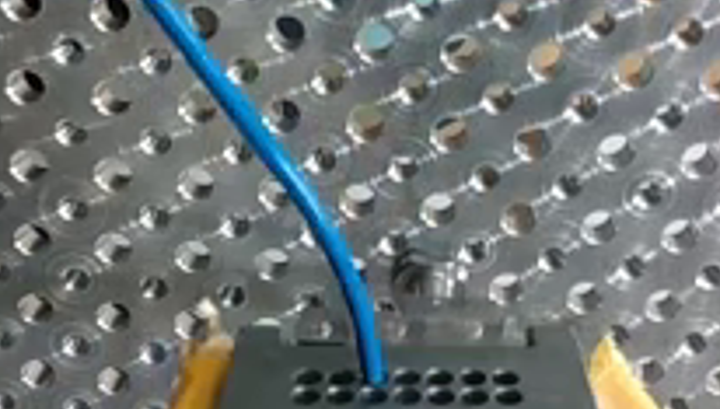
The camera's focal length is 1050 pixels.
How much distance lies between point (x=176, y=89) and point (x=110, y=403), point to point?
A: 18.2cm
B: 4.7cm
C: 35.9cm
D: 9.2cm
D
I want to know how far point (x=592, y=312) is from the camera.
A: 26.7cm
B: 124.9cm
C: 57.8cm
A
From where this photo was taken, how far away is point (x=89, y=260)?
A: 48.5cm
B: 26.8cm
C: 87.6cm
D: 14.9cm
B
How much distance lies between point (x=232, y=225) and point (x=40, y=228), point to point?
A: 7.5cm
B: 11.3cm
C: 5.0cm
C
depth from camera for point (x=110, y=403)
A: 13.2cm
B: 6.1cm
C: 28.6cm
C
